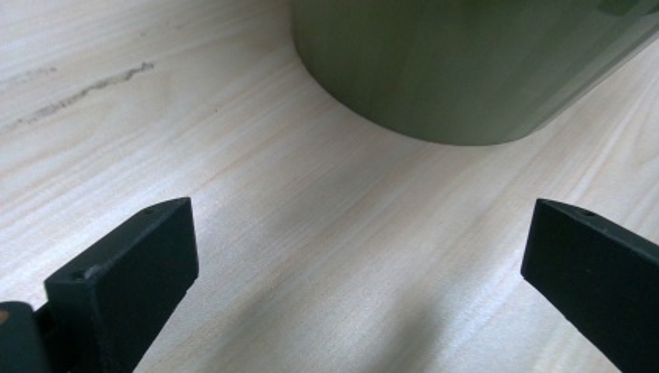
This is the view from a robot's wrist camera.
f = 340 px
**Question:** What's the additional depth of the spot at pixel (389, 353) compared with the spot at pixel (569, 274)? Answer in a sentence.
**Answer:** My estimate is 1.6 in.

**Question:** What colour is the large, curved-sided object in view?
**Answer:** It is a dull olive green.

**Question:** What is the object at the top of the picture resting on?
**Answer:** It is resting on a pale surface with a wood-grain pattern.

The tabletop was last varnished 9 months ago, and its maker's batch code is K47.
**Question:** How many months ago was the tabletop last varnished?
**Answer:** 9 months ago

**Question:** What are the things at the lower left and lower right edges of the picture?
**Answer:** They look like the two fingers of a gripper.

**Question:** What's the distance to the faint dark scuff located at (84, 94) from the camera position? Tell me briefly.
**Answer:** About 6.2 in from the camera.

